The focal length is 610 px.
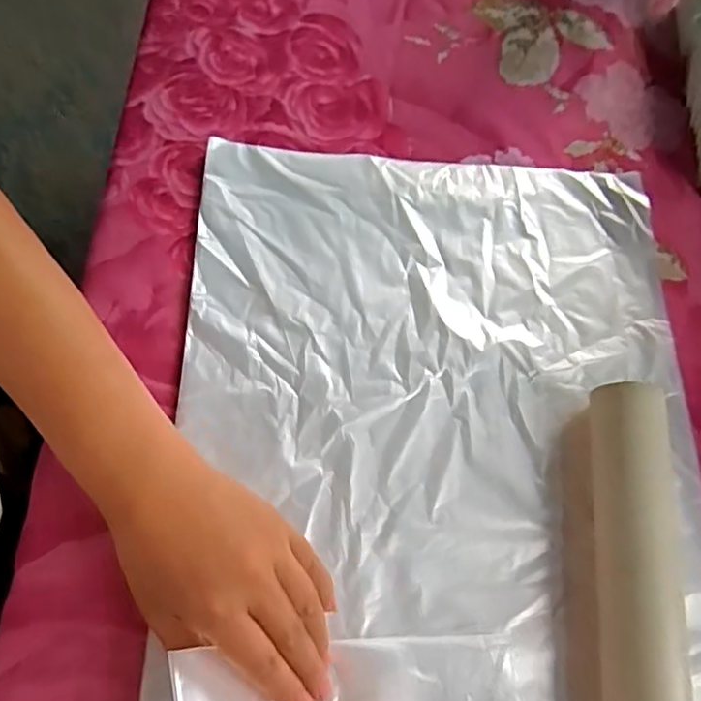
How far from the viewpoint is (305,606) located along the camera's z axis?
0.936 ft

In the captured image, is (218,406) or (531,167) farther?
(531,167)

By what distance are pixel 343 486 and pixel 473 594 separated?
8.9cm

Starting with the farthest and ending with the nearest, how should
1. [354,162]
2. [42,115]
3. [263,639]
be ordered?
[42,115]
[354,162]
[263,639]

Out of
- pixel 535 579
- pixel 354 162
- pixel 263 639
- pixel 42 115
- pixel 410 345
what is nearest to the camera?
pixel 263 639

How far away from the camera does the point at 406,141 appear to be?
0.45 metres

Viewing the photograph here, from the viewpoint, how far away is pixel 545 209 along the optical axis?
0.43 m

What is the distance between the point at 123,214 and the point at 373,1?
27.0 cm

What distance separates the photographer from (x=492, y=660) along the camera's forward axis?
1.020 ft

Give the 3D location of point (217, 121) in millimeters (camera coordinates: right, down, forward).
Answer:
(-96, -165, 431)

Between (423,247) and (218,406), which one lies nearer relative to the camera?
(218,406)

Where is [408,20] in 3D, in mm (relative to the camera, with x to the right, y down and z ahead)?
(44, -262, 489)

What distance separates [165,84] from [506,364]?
1.041ft

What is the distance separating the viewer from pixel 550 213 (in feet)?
1.42

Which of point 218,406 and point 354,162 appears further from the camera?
point 354,162

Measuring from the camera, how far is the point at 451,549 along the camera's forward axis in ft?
1.11

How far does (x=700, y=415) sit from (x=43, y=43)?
1.14 metres

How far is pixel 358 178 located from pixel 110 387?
0.760 feet

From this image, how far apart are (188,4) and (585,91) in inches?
12.48

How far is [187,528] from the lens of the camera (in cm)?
25.9

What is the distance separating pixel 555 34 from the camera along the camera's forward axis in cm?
50.4

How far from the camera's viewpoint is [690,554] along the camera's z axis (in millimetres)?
352

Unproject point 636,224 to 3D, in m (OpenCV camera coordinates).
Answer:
(0.194, -0.086, 0.434)
